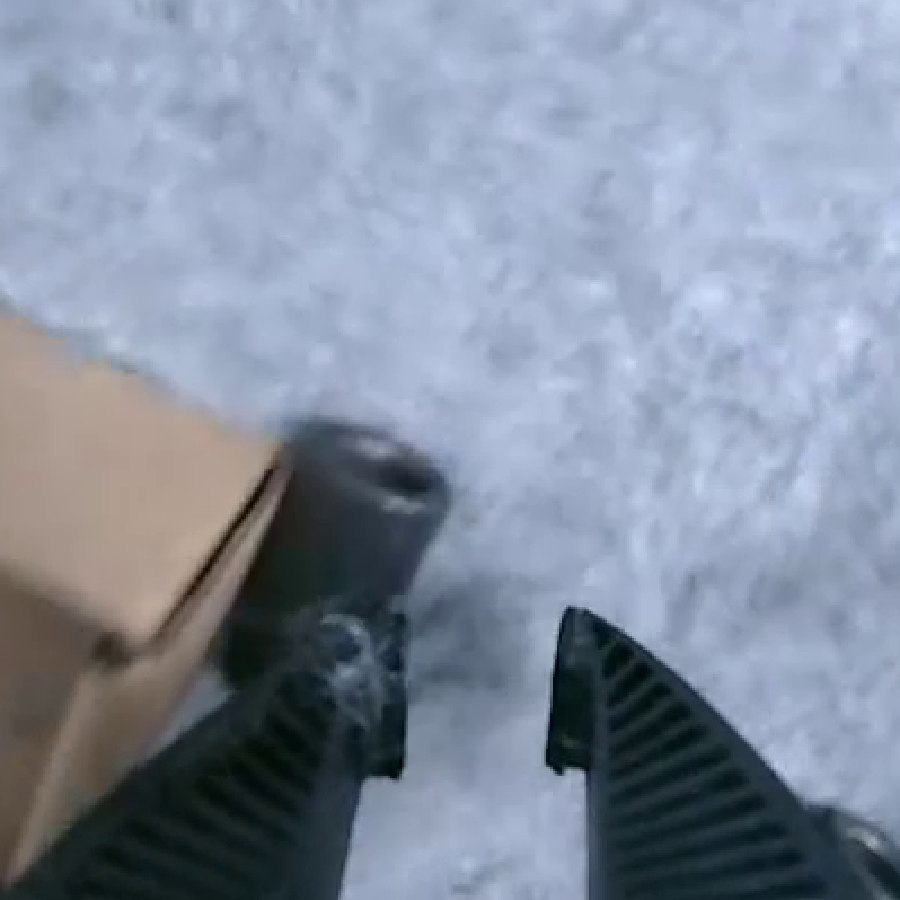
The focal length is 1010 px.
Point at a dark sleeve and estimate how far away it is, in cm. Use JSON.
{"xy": [343, 519], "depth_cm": 12.2}
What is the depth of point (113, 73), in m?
0.11
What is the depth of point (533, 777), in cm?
14.6
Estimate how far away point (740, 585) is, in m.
0.13
